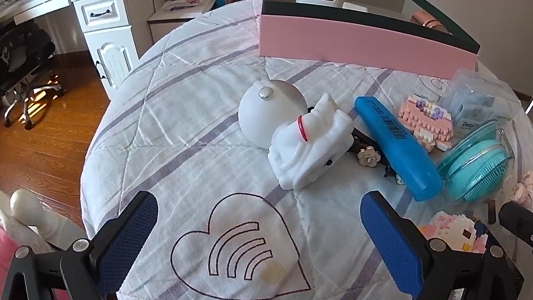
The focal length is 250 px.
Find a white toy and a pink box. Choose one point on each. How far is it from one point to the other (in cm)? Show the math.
White toy: pixel (307, 145), depth ≈ 11.8 cm
Pink box: pixel (380, 35), depth ≈ 21.8 cm
Gap in the image plane ≈ 14.4 cm
Depth gap = 21.8 - 11.8 = 10.0 cm
Total distance = √(gap in the image plane² + depth gap²) = √(14.4² + 10.0²) = 17.5 cm
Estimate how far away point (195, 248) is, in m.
0.111
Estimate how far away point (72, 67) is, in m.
1.560
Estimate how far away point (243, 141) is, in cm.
16.3
